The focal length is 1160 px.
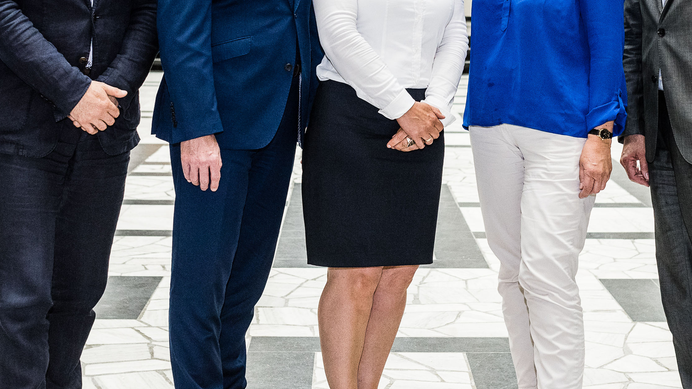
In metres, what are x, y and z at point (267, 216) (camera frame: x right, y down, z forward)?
(-0.20, 0.05, 3.00)

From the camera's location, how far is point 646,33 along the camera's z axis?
9.81ft

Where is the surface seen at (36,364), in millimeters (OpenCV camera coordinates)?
(-714, 391, 2762)

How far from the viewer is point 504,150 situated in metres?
2.91

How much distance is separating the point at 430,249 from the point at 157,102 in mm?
783

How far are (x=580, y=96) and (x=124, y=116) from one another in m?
1.10

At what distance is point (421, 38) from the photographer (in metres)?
2.86

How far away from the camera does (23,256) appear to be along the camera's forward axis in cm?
272

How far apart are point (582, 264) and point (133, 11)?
2854mm

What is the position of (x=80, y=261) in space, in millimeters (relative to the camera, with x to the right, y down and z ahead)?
(-640, 159, 2869)

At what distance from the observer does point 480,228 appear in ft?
19.6

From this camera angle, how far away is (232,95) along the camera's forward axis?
2788 mm

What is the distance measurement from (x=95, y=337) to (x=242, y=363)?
109 centimetres

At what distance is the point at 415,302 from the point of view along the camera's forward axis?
4510mm

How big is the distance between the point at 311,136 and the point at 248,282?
1.41ft

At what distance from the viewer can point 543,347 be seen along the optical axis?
9.46 ft

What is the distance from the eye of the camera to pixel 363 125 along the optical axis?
2849 millimetres

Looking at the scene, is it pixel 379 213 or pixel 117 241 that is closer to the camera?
pixel 379 213

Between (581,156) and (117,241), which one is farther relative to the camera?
(117,241)

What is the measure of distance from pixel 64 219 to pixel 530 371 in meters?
1.26
